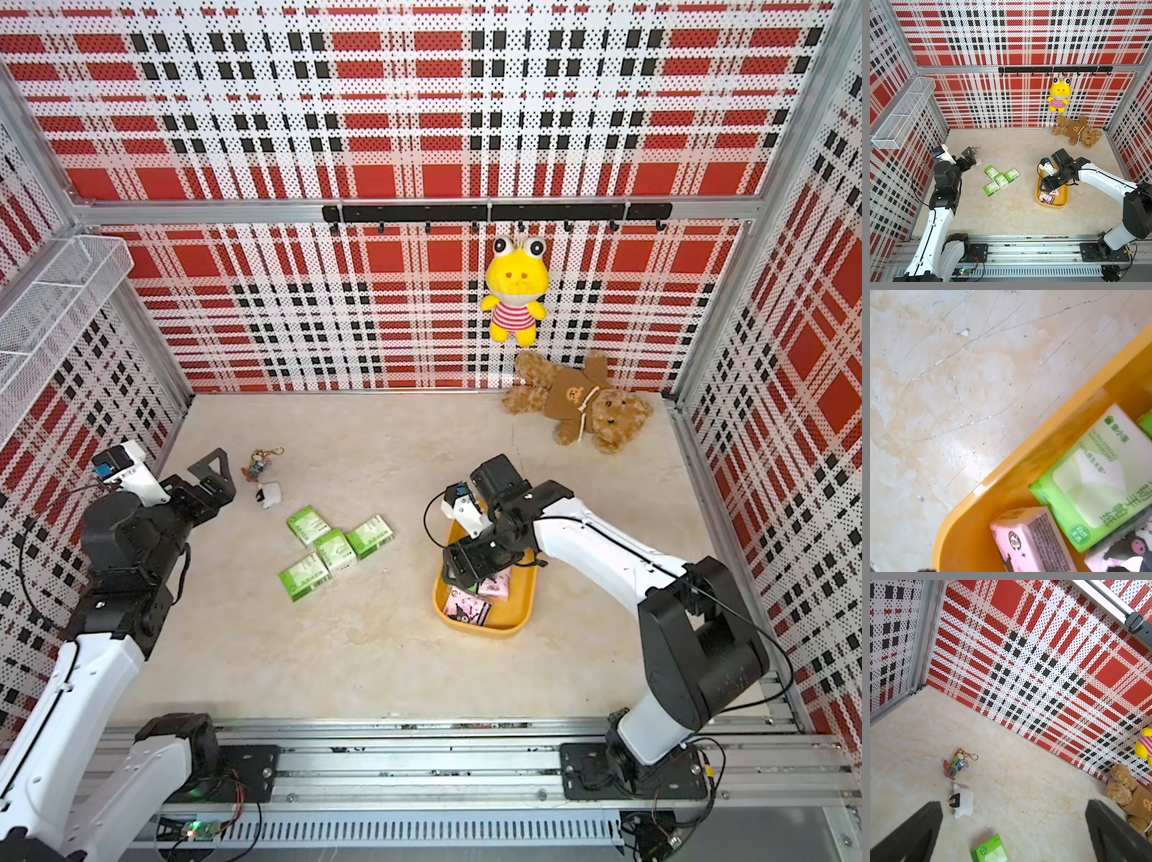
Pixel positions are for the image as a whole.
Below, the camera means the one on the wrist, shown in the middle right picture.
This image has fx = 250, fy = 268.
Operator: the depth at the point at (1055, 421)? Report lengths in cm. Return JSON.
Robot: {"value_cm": 11}
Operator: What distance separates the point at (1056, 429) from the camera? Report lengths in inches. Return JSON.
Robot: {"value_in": 5}
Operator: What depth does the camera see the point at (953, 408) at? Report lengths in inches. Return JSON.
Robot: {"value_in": 8}
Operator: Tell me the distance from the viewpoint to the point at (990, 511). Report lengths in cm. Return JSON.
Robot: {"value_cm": 16}
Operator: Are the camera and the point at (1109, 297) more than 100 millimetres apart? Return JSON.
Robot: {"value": true}
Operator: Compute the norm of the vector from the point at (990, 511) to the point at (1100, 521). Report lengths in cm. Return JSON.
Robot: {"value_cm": 7}
